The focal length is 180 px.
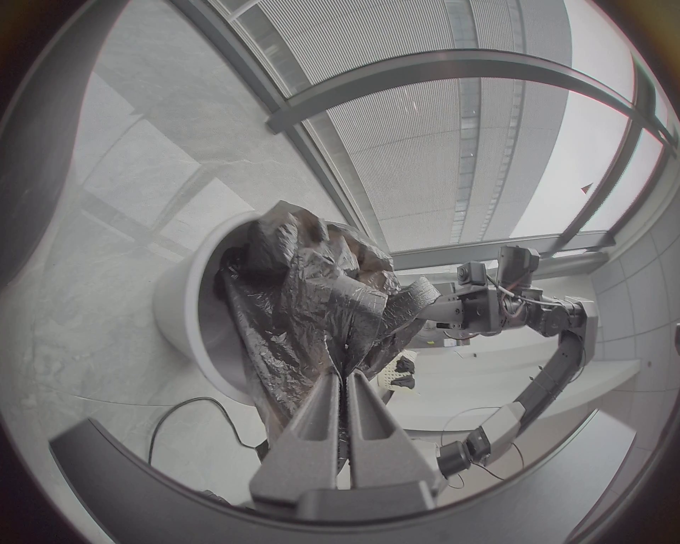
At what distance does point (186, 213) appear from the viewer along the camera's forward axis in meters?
0.294

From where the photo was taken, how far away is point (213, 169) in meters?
0.347

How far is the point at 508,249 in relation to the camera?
8.04 inches

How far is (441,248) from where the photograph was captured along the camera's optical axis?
4.852ft

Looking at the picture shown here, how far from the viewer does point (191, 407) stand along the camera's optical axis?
241 mm

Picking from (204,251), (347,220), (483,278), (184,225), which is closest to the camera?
(204,251)

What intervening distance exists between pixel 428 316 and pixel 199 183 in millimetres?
492

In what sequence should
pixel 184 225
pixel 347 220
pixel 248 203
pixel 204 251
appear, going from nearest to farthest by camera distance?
pixel 204 251 → pixel 184 225 → pixel 248 203 → pixel 347 220

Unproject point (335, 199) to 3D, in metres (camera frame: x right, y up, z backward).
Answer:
(-0.026, 0.409, -0.994)

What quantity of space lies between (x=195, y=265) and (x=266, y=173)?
51.5 centimetres

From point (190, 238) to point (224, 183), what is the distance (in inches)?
6.75

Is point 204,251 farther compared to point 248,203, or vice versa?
point 248,203

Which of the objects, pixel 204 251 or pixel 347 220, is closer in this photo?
pixel 204 251

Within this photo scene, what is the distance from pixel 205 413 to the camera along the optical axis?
26.3 centimetres

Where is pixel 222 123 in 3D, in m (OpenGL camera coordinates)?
(-0.317, 0.400, -0.353)

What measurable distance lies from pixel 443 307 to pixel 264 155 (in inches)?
25.39

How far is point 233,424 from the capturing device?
12.17 inches

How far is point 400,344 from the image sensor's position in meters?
0.192

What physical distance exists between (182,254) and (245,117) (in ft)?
1.569

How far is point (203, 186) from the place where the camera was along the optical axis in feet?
1.071

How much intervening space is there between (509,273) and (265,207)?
59.4cm

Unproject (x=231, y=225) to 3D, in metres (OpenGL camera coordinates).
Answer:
(-0.105, 0.046, -0.159)

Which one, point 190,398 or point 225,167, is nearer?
point 190,398
